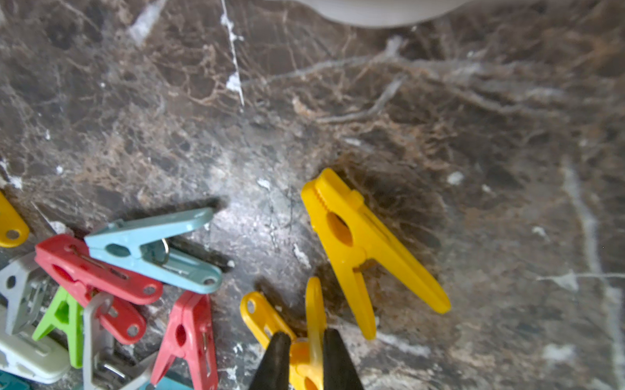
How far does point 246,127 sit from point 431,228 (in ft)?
0.223

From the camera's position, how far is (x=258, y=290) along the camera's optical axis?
0.352ft

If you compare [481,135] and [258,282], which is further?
[258,282]

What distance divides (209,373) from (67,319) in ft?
0.256

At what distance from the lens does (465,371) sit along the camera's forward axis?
3.94 inches

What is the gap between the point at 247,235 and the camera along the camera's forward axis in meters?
0.100

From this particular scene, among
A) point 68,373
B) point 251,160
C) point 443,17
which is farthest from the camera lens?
point 68,373

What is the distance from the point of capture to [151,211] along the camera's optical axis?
4.16 inches

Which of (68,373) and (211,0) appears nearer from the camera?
(211,0)

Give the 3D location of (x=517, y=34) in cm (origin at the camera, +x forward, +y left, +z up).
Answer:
(6.7, -5.1, 3.7)

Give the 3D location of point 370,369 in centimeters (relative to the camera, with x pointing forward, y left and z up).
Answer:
(10.8, -2.4, -6.7)

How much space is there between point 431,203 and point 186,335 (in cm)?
10.4

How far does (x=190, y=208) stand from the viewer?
102 mm

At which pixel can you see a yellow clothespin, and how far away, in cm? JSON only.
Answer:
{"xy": [314, 312], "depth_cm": 9.4}

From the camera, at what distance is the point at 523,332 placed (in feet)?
0.298

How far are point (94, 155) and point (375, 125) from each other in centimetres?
10.9

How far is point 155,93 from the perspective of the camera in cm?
9.0

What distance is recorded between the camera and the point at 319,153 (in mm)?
85
